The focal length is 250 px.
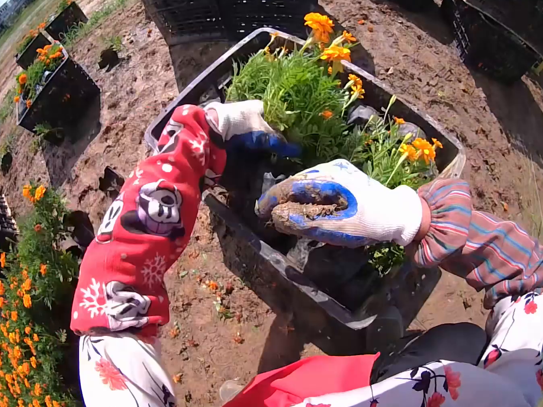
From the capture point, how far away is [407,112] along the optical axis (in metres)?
0.36

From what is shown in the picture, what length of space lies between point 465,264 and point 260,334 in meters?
0.49

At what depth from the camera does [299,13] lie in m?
0.68

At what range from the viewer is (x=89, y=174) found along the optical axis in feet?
2.30

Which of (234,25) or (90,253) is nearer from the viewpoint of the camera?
(90,253)

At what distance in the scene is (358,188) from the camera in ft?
0.65

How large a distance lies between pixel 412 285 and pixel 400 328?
0.11 m

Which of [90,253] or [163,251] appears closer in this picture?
[90,253]

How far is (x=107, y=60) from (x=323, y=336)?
1.40 m

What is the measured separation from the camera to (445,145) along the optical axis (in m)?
0.34

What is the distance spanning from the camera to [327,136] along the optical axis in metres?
0.33

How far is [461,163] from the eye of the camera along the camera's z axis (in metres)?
0.31

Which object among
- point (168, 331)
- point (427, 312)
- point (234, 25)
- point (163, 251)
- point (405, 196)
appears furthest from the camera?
point (234, 25)

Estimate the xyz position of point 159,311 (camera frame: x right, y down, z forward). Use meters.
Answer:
(-0.108, 0.104, 0.204)

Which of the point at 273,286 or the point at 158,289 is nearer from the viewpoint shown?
the point at 158,289

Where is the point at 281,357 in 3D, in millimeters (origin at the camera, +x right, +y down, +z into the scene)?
(25, 377, 519)

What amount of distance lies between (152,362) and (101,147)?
2.726 ft

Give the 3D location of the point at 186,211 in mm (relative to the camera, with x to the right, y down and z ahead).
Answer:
(-88, 8, 245)

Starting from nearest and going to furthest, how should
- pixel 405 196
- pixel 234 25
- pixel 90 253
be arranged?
1. pixel 90 253
2. pixel 405 196
3. pixel 234 25

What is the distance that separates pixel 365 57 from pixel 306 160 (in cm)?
57.9

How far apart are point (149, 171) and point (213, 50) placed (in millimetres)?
756

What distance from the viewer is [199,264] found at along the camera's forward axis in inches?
23.37

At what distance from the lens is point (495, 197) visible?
52.8 cm
